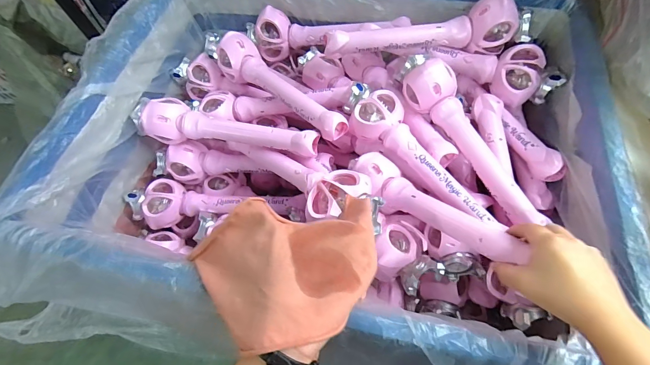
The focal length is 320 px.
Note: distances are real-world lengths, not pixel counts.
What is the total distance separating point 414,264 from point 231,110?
461 millimetres

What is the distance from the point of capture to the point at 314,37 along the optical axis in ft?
2.303

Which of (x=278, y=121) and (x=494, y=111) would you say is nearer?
(x=494, y=111)

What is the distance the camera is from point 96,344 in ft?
3.361

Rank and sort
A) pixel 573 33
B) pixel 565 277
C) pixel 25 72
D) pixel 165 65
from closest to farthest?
pixel 565 277, pixel 573 33, pixel 165 65, pixel 25 72

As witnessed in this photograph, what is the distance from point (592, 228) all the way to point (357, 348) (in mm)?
340

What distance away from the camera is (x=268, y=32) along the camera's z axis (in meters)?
0.715

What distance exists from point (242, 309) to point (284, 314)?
0.149ft

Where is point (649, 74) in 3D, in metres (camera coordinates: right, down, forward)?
(0.425, -0.142, 0.423)

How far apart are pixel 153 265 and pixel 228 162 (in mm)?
317

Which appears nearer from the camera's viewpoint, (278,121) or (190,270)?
(190,270)

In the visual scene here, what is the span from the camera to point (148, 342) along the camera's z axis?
1.884ft

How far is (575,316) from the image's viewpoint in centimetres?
28.3

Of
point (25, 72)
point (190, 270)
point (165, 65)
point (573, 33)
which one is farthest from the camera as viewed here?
point (25, 72)

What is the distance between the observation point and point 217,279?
35.0 cm

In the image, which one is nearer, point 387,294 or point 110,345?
point 387,294

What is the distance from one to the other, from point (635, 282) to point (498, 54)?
0.425 m

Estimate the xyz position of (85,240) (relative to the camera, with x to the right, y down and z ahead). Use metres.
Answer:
(-0.292, 0.071, 0.394)

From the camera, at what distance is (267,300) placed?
0.293m

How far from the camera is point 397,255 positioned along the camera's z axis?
1.546 ft

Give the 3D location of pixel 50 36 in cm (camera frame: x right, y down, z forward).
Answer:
(-91.6, -48.7, 107.4)

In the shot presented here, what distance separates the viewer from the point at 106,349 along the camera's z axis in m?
1.029

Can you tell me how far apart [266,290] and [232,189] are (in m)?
0.443
